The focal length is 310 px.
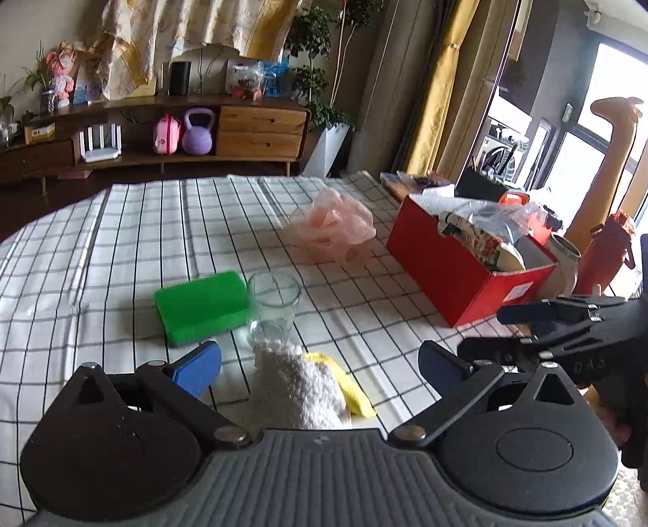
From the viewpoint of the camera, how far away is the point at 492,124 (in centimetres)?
166.3

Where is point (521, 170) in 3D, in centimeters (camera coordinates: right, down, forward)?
(172.6, -81.6, 219.1)

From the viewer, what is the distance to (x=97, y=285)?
0.32 m

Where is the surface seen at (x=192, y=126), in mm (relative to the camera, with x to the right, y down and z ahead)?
(-697, -732, 1406)

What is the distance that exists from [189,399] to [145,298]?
1.025 feet

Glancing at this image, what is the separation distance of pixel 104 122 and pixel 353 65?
4.932 feet

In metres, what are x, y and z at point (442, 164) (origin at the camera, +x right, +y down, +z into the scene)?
(0.740, -0.623, 1.756)

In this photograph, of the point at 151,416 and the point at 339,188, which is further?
the point at 339,188

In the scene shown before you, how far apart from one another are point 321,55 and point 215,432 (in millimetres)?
1926

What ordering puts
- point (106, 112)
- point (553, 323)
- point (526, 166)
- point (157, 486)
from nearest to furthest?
point (157, 486) → point (553, 323) → point (106, 112) → point (526, 166)

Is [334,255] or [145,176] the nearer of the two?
[334,255]

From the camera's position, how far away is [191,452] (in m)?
0.05

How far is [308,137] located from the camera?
1.71 m

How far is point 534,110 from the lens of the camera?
179.0 centimetres

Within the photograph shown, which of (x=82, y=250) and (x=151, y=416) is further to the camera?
(x=82, y=250)

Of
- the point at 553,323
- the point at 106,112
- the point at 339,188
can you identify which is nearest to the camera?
the point at 553,323

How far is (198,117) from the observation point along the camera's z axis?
1.40m

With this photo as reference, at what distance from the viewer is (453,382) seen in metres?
0.10

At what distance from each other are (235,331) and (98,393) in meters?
0.26

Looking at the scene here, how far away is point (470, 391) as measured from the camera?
7.2cm

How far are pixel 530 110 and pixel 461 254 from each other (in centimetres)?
232.6

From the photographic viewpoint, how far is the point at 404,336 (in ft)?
1.24

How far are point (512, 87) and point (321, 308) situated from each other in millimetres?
2587
